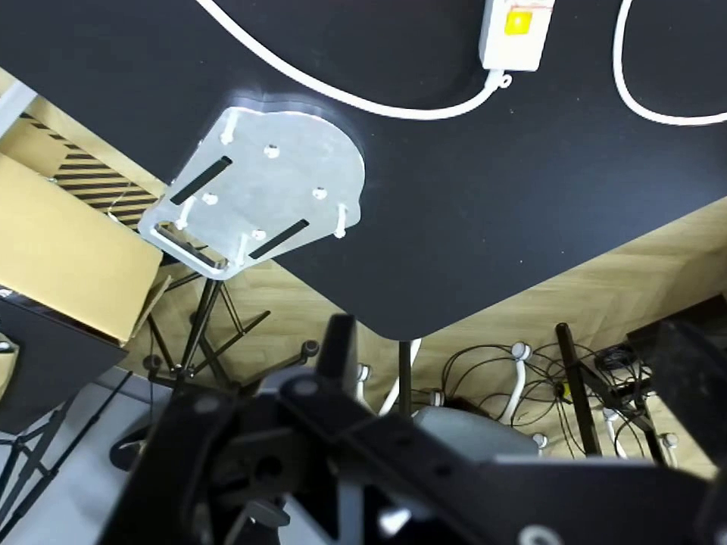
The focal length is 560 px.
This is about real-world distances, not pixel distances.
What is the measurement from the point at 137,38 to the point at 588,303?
174.4 cm

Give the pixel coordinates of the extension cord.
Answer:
(511, 52)

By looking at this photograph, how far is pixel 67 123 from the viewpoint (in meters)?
1.429

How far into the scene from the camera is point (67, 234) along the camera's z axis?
4.334ft

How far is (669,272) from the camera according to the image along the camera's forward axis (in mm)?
1779

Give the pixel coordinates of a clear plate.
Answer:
[281,179]

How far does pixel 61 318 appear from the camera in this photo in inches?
50.33

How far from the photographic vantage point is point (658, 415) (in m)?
2.225

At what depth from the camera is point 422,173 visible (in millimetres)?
615

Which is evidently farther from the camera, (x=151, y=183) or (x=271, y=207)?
(x=151, y=183)

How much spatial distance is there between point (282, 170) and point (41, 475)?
157.5 centimetres

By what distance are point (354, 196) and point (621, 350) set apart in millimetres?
1806

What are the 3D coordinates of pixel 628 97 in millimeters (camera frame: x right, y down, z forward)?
(261, -173, 532)

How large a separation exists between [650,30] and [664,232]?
134.5 centimetres

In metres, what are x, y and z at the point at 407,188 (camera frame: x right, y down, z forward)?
(0.050, -0.096, 0.632)

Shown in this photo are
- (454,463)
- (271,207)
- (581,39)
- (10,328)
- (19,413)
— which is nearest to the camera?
(454,463)

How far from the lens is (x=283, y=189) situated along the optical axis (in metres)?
0.616

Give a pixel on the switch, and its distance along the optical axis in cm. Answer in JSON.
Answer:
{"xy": [519, 23], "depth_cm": 45.3}

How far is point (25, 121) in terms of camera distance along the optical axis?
4.582 ft

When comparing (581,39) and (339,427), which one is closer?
(339,427)
